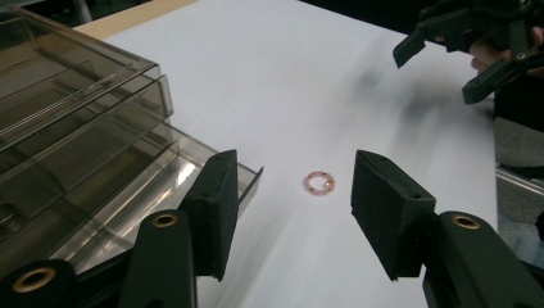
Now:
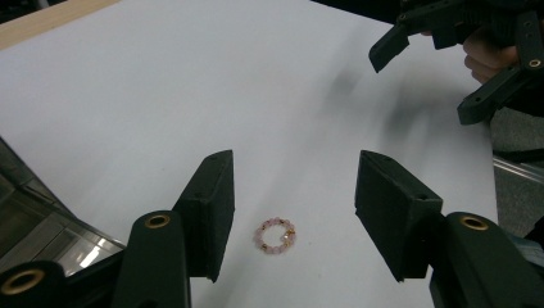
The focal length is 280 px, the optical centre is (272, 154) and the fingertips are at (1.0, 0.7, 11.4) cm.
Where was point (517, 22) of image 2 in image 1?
[509, 27]
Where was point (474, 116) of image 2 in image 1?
[475, 96]
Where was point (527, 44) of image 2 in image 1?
[516, 43]
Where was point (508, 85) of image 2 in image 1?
[501, 72]
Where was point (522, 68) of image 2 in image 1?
[512, 61]
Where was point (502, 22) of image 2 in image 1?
[498, 28]
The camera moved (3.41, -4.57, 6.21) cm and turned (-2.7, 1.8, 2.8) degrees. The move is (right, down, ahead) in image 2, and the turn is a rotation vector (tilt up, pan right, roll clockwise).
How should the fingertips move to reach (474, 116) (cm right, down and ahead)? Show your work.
In image 1: (475, 96)
Lens distortion: small
Without the rotation = (475, 96) rotated by (2.7, -1.8, -2.8) degrees = (461, 74)
Disparity in y = 74 − 116 = -42 px
Pixels from centre = 74 − 154 = -80 px
Depth = (focal length × move down − pixels from centre × move ahead) / disparity = (280 × (-4.57) − (-80) × 6.21) / (-42) = (-1279.6 − (-496.8)) / (-42) = -782.8 / (-42) = 18.6 cm
Right of the camera ≈ 13.6 cm
Down from the camera ≈ -2.6 cm
From the fingertips = (right, down, depth) − fingertips = (13.6, -2.6, 18.6) − (1.0, 0.7, 11.4) = (12.6, -3.3, 7.2) cm
Between the fingers? no
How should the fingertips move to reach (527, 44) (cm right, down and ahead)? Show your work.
In image 1: (516, 43)
Lens distortion: small
Without the rotation = (516, 43) rotated by (2.7, -1.8, -2.8) degrees = (500, 19)
Disparity in x = 500 − 527 = -27 px
Pixels from centre = 500 − 272 = 228 px
Depth = (focal length × move right − pixels from centre × move ahead) / disparity = (280 × 3.41 − 228 × 6.21) / (-27) = (954.8 − 1415.88) / (-27) = -461.08 / (-27) = 17.1 cm
Right of the camera ≈ 15.8 cm
Down from the camera ≈ -6.8 cm
From the fingertips = (right, down, depth) − fingertips = (15.8, -6.8, 17.1) − (1.0, 0.7, 11.4) = (14.8, -7.5, 5.7) cm
Between the fingers? no
